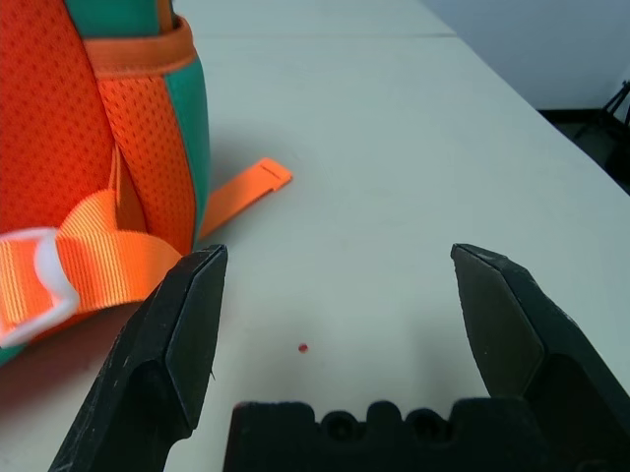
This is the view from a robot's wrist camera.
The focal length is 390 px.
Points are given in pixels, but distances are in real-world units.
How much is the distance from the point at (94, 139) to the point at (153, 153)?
It's about 2.1 centimetres.
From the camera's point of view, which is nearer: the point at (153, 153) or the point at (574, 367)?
The point at (574, 367).
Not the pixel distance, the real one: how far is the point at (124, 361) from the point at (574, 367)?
roughly 8.5 centimetres
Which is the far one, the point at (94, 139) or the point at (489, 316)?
That would be the point at (94, 139).
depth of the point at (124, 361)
7.3 centimetres.
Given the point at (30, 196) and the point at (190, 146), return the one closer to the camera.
The point at (30, 196) is nearer.
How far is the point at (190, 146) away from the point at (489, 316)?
13.1 centimetres
